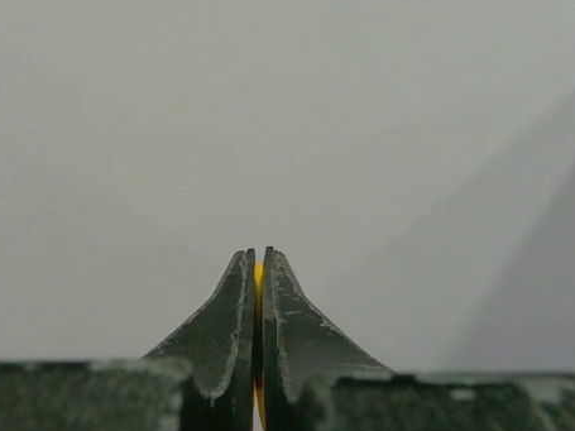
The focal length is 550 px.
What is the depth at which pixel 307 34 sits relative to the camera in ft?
1.85

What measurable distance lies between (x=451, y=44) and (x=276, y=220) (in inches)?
11.79

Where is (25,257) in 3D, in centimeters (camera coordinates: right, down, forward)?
(-24.2, 3.8, 49.4)

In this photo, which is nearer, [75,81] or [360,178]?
[75,81]

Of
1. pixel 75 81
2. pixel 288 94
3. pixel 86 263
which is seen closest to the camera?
pixel 75 81

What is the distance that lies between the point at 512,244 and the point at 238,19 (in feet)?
1.59

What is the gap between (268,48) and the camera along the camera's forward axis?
1.804ft

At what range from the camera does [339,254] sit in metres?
0.65

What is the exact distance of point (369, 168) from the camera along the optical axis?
637mm

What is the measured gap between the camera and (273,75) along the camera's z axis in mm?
559

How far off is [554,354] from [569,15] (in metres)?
0.49

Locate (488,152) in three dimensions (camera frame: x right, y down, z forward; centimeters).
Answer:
(25.8, -8.2, 70.8)

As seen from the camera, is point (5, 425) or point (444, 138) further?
point (444, 138)

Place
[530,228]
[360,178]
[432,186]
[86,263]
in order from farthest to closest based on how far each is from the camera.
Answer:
[530,228]
[432,186]
[360,178]
[86,263]

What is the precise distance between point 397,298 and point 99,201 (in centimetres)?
38.6

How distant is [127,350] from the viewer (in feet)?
1.83

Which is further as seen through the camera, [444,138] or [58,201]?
[444,138]

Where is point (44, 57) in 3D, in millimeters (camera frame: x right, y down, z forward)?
(-212, -138, 461)

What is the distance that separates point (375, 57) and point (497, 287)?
37.1 centimetres

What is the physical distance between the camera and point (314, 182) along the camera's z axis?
609mm

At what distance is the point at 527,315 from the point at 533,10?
0.42 meters

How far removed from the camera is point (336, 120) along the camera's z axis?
0.60 metres

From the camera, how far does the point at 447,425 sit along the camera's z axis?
0.105ft
